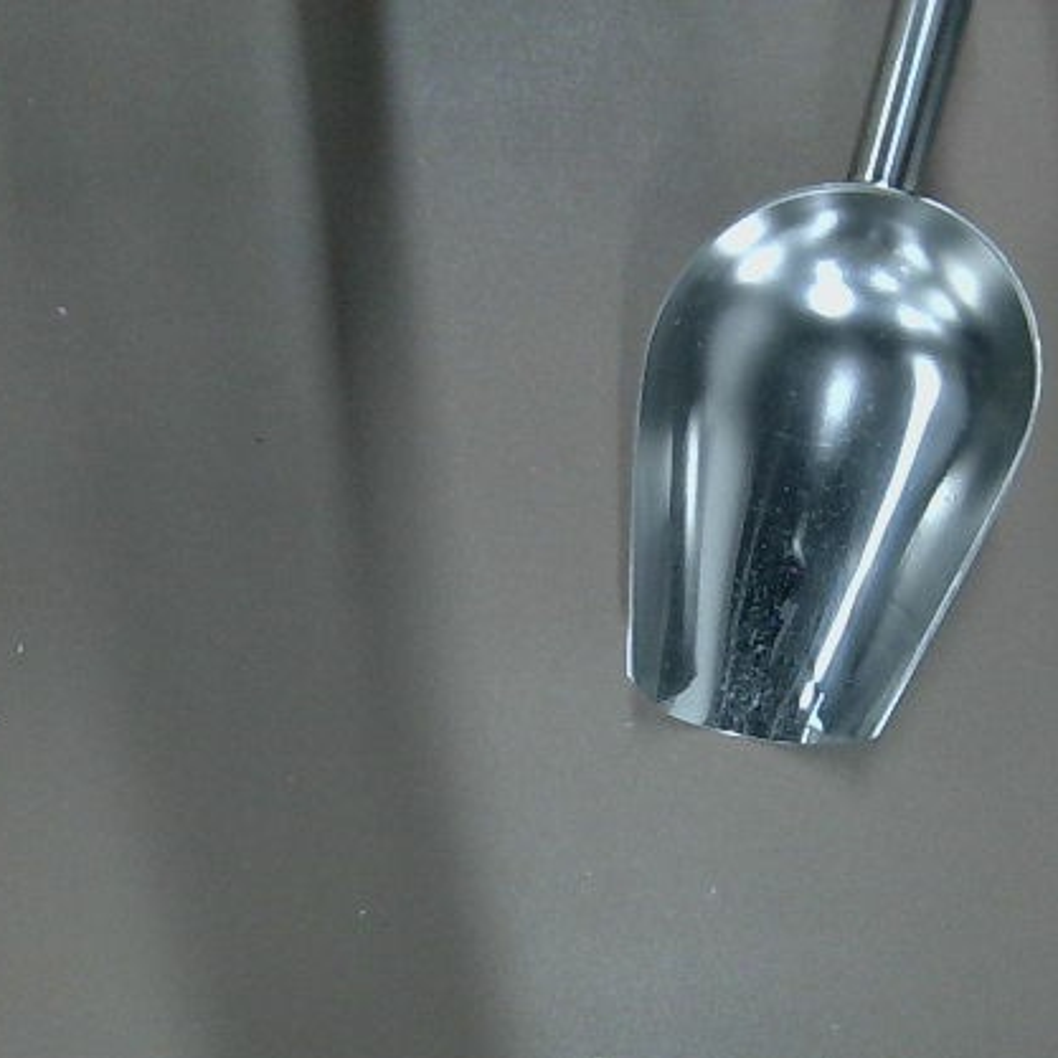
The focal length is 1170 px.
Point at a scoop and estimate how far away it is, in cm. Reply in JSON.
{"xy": [830, 485], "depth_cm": 29.8}
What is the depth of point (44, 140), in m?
0.321
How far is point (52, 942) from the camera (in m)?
0.341
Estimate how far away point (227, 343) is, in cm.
32.6
